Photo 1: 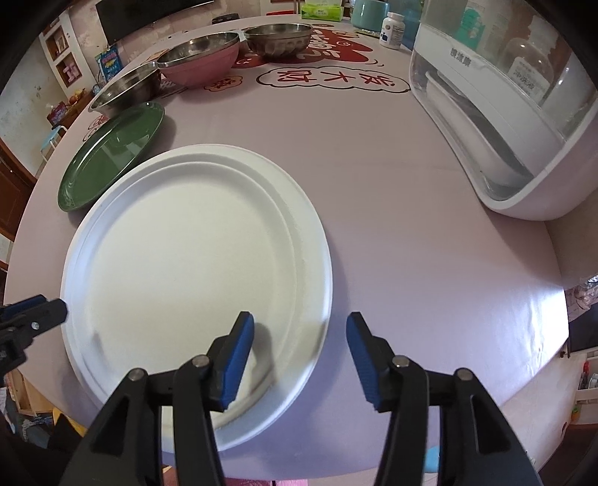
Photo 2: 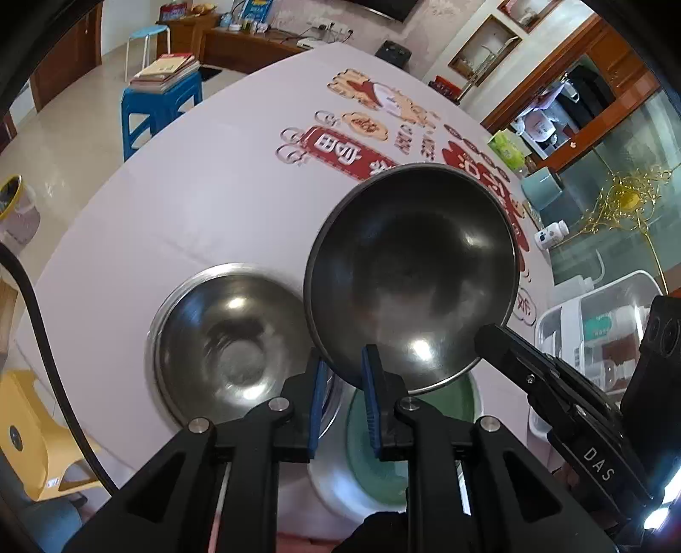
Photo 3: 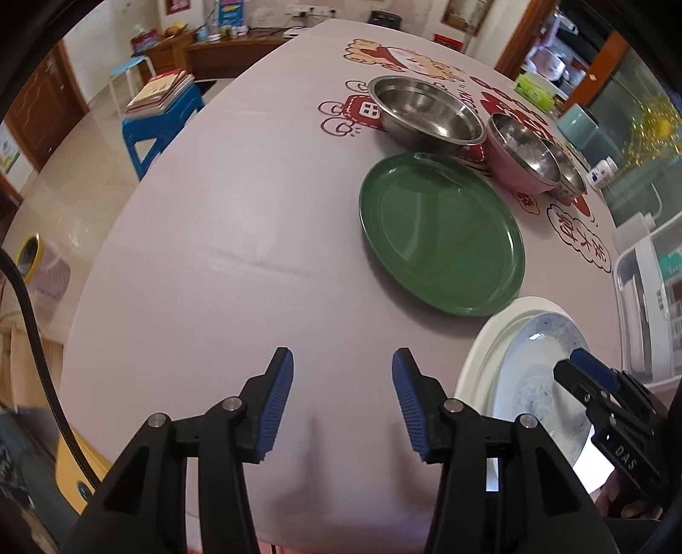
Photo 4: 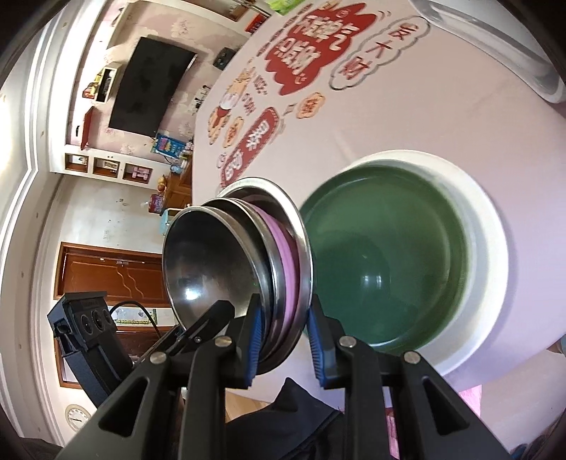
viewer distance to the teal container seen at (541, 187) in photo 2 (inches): 23.1
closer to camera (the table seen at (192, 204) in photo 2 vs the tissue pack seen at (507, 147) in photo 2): table
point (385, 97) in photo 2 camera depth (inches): 20.0
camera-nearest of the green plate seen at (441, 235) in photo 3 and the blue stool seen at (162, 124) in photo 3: green plate
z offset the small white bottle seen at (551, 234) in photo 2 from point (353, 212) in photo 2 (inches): 15.3
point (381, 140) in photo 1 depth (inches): 7.5
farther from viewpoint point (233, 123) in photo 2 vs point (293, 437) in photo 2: point (233, 123) in photo 2
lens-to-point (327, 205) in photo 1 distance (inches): 6.4
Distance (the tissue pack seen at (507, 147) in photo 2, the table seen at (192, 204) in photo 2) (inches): 35.3
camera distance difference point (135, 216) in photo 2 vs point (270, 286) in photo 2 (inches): 1.1
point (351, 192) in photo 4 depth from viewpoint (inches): 7.5
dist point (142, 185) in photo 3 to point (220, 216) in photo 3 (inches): 4.7
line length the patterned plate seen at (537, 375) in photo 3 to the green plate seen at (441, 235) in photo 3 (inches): 6.8
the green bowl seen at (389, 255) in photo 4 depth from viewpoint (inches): 6.6
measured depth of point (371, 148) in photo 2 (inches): 15.5
